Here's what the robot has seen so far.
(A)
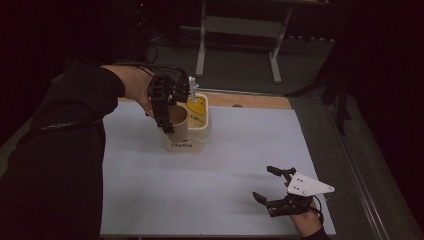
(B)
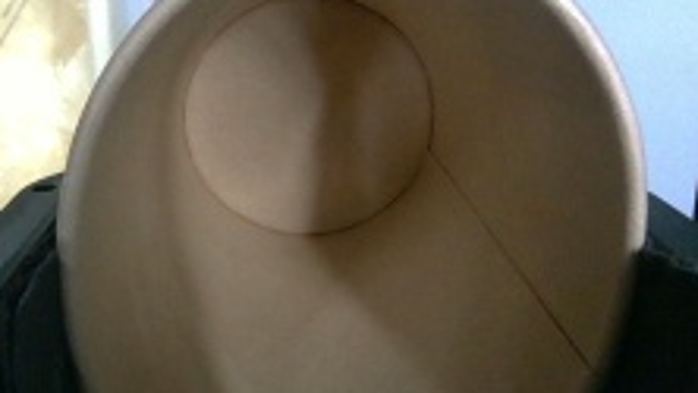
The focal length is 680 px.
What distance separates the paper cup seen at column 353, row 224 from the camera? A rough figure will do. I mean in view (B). about 0.15 m
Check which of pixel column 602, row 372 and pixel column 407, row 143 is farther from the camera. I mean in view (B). pixel column 407, row 143
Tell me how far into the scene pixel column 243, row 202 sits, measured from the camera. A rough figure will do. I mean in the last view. about 0.15 m
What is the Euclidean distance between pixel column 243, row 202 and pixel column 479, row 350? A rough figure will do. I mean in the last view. about 0.07 m
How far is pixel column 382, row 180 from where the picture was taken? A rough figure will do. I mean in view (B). about 0.15 m
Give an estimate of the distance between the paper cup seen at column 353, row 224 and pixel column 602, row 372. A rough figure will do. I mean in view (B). about 0.08 m
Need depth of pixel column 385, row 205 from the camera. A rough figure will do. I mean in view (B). about 0.15 m
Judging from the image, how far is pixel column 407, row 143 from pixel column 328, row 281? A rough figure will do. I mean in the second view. about 0.03 m
